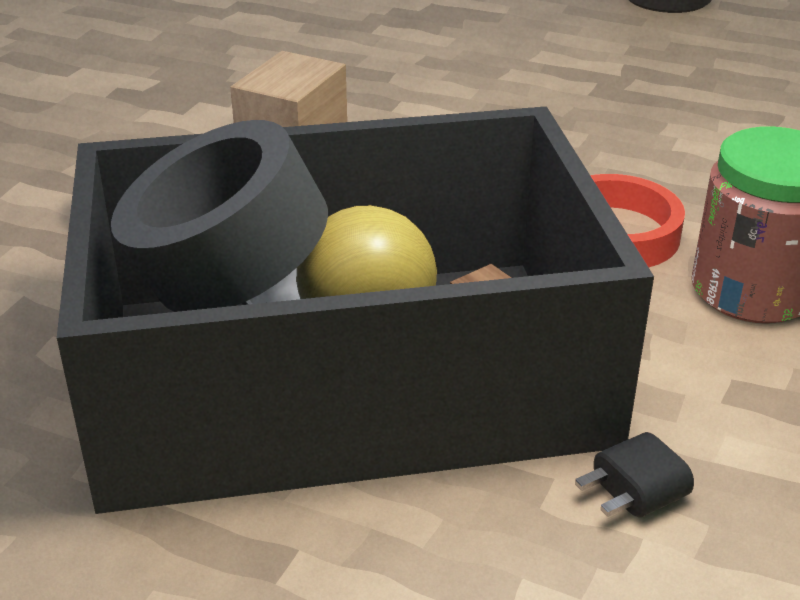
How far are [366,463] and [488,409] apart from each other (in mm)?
74

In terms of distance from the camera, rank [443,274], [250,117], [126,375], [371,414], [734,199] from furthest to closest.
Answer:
[250,117], [443,274], [734,199], [371,414], [126,375]

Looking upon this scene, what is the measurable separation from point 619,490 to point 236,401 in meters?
0.211

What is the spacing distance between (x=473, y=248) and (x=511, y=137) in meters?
0.087

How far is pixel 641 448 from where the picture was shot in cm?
62.3

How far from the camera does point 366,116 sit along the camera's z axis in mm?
999

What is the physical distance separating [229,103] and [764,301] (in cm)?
51.2

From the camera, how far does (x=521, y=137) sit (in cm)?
74.4

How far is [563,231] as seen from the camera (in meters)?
0.698

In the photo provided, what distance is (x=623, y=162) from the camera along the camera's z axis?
3.059 feet

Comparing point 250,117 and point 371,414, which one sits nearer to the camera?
point 371,414

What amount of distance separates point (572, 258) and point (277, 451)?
214 millimetres

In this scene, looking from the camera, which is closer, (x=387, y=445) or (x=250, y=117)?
(x=387, y=445)

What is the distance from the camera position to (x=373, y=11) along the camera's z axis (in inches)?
47.14

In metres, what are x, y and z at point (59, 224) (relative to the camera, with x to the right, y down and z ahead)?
(-0.255, -0.057, 0.853)

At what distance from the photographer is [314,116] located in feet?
2.843

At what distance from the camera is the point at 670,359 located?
28.47 inches

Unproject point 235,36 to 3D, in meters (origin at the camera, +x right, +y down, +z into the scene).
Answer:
(-0.165, -0.265, 1.143)

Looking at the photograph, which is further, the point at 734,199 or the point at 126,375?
the point at 734,199

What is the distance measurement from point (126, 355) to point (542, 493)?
23.7 centimetres

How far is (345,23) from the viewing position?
46.10 inches

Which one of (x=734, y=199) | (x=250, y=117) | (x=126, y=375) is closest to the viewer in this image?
(x=126, y=375)

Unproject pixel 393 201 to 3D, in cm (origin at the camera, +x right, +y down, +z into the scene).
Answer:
(-0.4, -6.5, 75.5)
